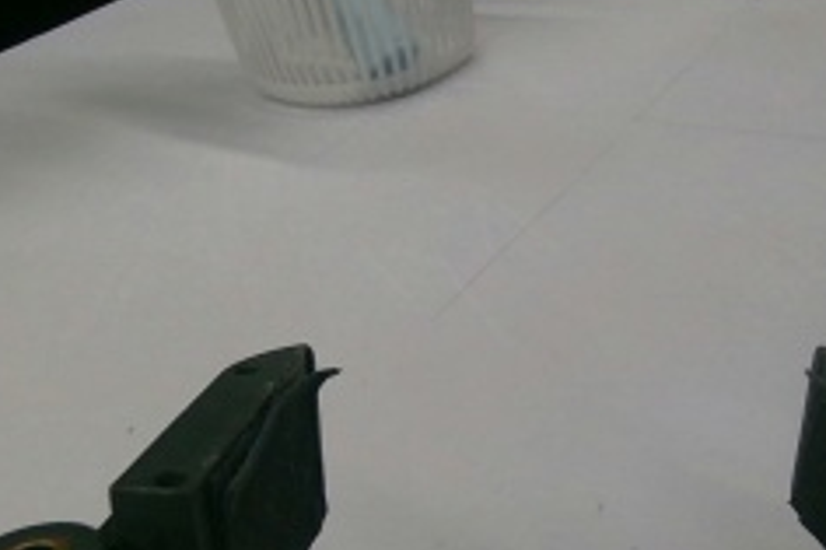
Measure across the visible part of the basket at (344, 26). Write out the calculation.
Real size ~ 11.5 cm
Opposite edges: (229, 33), (474, 33)
Apparent size = 474 - 229 = 245 px
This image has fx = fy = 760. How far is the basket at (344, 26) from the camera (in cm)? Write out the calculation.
Distance = focal length * real size / apparent size = 760 * 11.5 / 245 = 35.7 cm
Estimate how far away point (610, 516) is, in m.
0.16
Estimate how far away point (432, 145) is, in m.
0.31
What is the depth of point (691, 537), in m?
0.15
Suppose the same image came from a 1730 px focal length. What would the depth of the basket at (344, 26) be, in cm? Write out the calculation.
Distance = focal length * real size / apparent size = 1730 * 11.5 / 245 = 81.2 cm
